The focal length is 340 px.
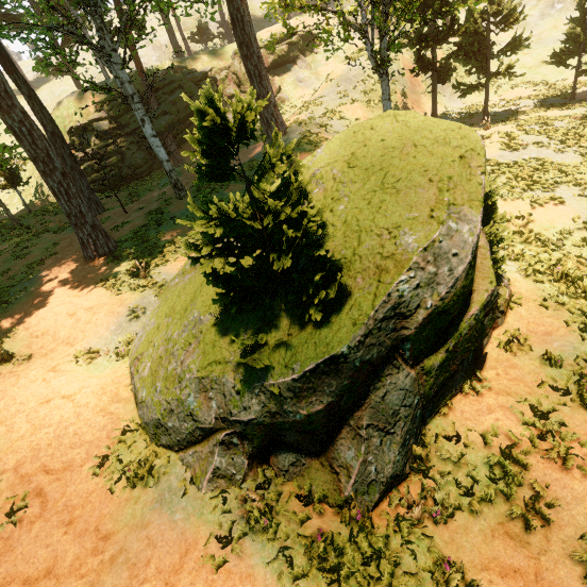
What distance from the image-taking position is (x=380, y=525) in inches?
239

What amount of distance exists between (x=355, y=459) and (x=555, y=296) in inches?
280

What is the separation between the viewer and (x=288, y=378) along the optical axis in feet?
19.0

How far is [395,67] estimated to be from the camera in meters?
27.8

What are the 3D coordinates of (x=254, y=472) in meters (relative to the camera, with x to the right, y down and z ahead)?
(-0.78, 3.61, 6.96)

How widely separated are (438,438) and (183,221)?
6359 mm

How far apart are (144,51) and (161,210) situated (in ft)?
153

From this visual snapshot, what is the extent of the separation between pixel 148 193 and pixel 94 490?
926 inches

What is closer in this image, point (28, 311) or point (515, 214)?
point (515, 214)

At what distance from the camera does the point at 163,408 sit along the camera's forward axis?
300 inches

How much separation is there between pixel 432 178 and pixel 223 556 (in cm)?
761

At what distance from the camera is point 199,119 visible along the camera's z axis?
4811 millimetres

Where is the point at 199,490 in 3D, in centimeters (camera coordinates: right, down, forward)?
(-189, 396, 694)

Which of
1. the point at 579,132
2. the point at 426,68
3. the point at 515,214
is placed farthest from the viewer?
the point at 426,68

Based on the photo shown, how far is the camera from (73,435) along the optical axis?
878cm

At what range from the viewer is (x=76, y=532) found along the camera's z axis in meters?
7.05

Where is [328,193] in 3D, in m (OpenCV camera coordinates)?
(0.78, -2.27, 7.62)

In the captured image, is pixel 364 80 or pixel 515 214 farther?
pixel 364 80

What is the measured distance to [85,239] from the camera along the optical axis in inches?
632

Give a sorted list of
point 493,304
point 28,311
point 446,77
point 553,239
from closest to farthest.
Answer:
1. point 493,304
2. point 553,239
3. point 28,311
4. point 446,77

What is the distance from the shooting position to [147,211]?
2104 centimetres

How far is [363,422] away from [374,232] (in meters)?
3.45

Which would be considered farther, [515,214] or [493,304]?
[515,214]
